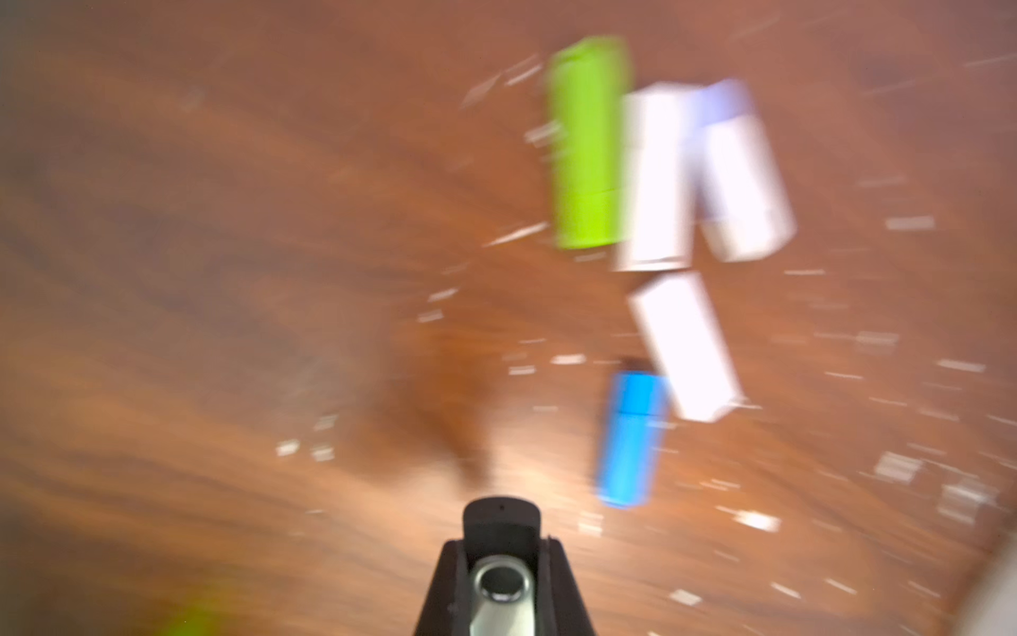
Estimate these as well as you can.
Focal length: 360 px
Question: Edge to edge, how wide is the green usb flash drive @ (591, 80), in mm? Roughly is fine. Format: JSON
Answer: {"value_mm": 22}

